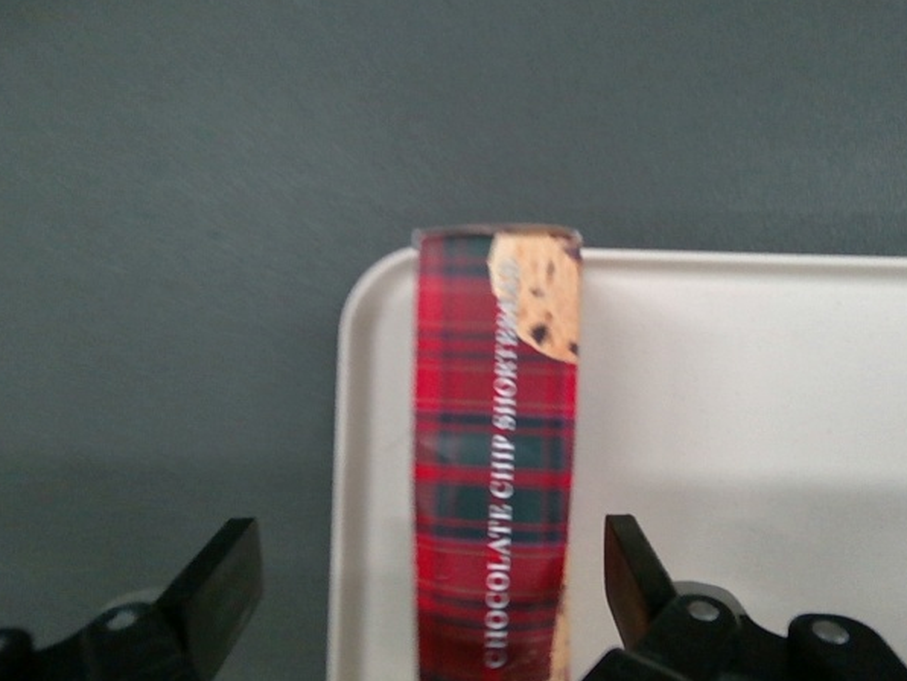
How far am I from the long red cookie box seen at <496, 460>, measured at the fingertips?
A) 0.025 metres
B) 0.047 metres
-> B) 0.047 metres
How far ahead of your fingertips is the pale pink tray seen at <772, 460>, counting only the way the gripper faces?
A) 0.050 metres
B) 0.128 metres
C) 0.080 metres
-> A) 0.050 metres
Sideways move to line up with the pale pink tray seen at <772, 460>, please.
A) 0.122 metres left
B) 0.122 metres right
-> B) 0.122 metres right
